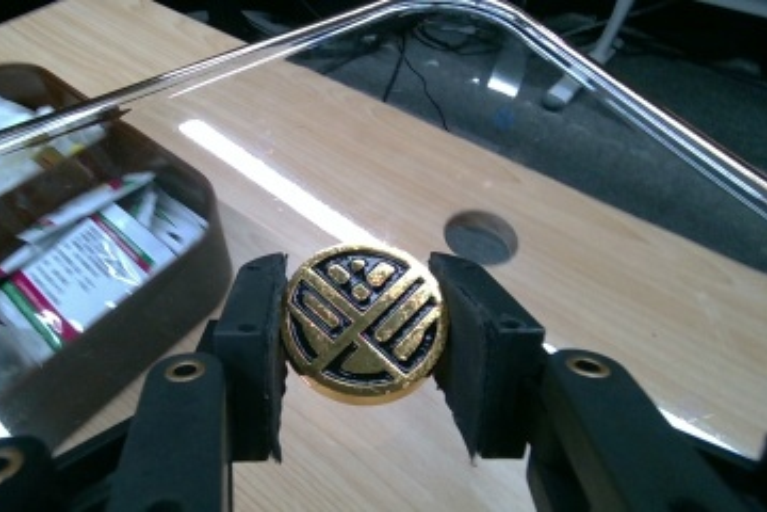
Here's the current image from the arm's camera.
[request] Quick check: the gold-and-black knob wider than 1 cm?
[a] Yes
[b] No
[reply] a
